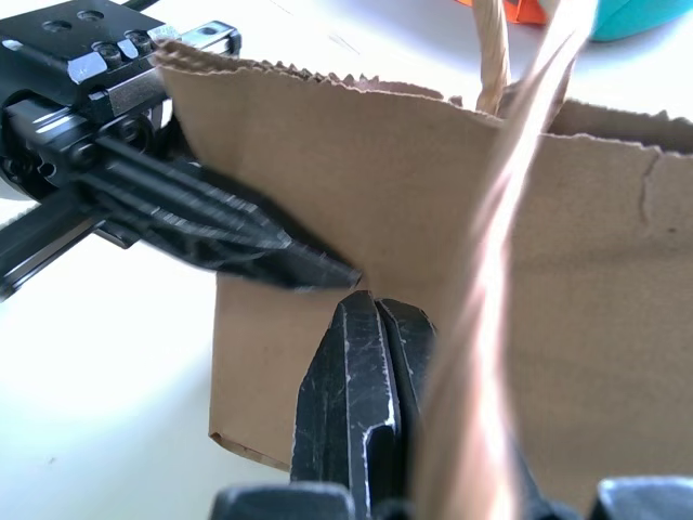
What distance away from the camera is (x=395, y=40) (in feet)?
1.068

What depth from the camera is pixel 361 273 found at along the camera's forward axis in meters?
0.108

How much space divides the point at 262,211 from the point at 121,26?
0.069m

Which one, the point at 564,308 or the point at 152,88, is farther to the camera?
the point at 152,88

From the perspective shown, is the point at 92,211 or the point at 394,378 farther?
the point at 92,211

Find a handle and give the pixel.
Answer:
(492, 54)

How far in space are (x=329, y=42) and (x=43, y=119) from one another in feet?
0.869

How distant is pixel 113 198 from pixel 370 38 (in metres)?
0.278

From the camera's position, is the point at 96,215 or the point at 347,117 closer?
the point at 347,117

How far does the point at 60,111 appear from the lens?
0.107 m

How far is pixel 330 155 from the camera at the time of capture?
0.302 feet

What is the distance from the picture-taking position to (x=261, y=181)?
4.15 inches

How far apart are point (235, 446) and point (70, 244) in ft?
0.284

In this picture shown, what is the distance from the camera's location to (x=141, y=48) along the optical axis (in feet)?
0.379

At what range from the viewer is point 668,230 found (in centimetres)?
7.1

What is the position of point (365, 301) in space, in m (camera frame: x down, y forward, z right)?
(0.008, 0.087, 0.005)

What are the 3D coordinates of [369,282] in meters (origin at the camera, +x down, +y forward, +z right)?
(0.006, 0.109, 0.007)

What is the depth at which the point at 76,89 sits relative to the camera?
0.104 meters
